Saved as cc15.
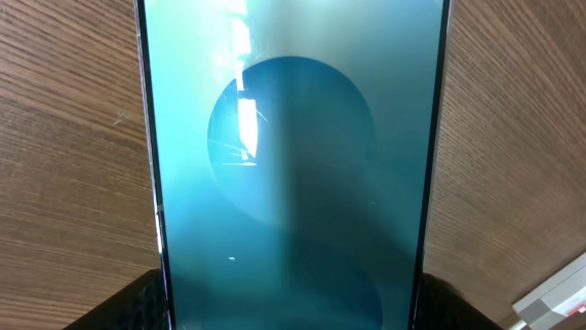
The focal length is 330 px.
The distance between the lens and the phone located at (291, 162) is eighty-two millimetres.
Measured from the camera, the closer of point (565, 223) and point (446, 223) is point (446, 223).
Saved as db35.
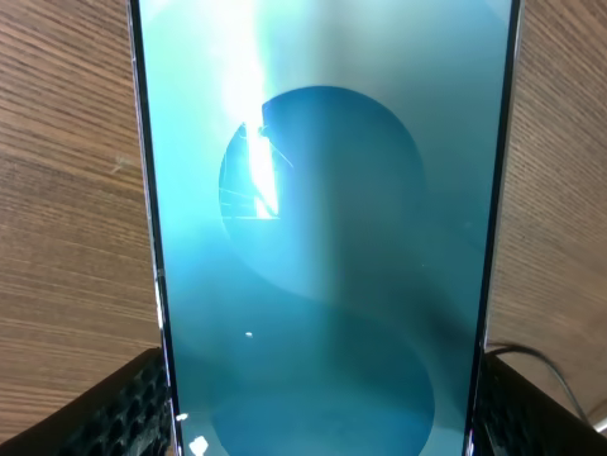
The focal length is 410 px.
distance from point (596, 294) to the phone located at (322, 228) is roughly two hundred sixty-three millimetres
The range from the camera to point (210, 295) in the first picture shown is ninety-two millimetres.
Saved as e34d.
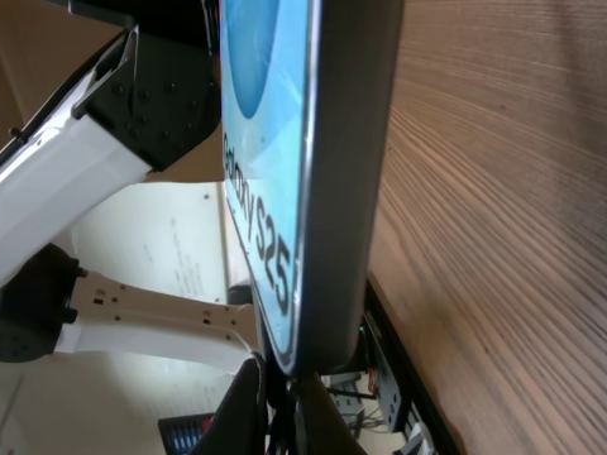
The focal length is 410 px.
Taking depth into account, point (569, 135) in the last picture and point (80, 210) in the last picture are two hundred eighty-eight millimetres apart.
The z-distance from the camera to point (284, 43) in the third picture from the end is seventy-six millimetres.
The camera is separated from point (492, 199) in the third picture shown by two hundred eighty-six millimetres.
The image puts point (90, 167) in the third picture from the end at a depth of one hundred fifty-eight millimetres.
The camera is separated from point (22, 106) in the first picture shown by one hundred thirty-six millimetres.
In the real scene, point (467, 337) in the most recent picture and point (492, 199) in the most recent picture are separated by one hundred fifteen millimetres, point to point.
